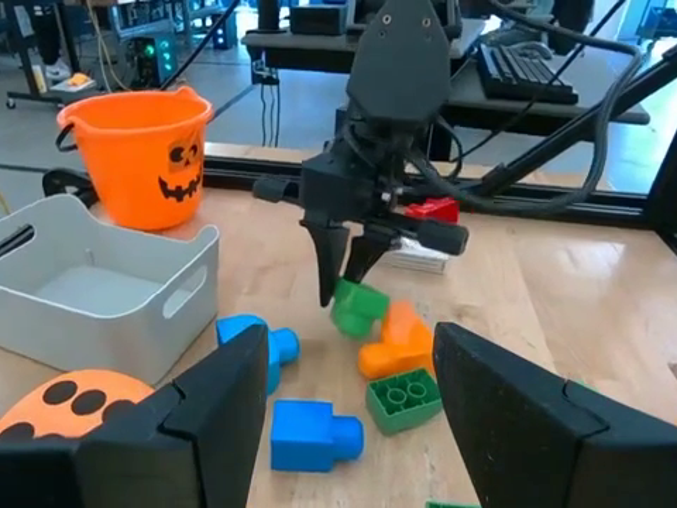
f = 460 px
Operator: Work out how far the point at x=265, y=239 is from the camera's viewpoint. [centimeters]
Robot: Depth: 53.0 centimeters.
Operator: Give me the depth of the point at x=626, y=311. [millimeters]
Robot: Approximately 453 millimeters.
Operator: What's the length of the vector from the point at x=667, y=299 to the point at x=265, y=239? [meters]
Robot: I'd say 0.419 meters.
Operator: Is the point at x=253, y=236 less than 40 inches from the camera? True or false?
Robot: true
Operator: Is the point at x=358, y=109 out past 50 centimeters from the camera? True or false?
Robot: false
